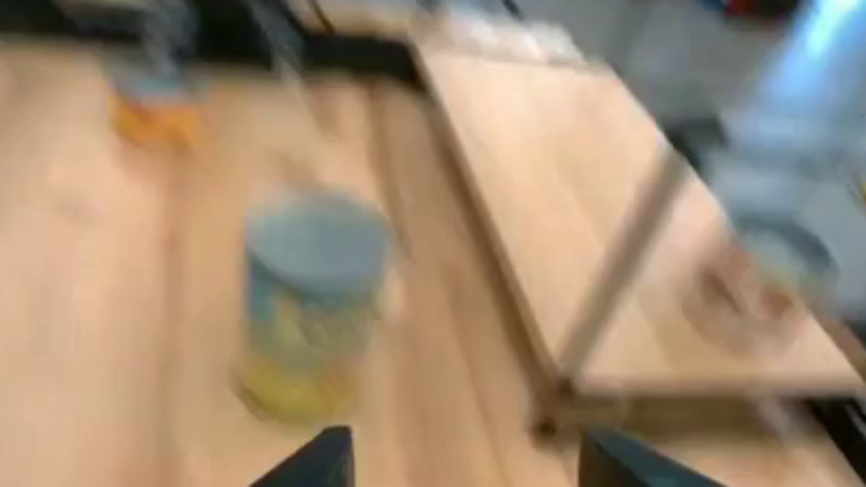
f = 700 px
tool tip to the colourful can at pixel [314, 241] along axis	0.205 m
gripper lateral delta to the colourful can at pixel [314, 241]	0.055 m left
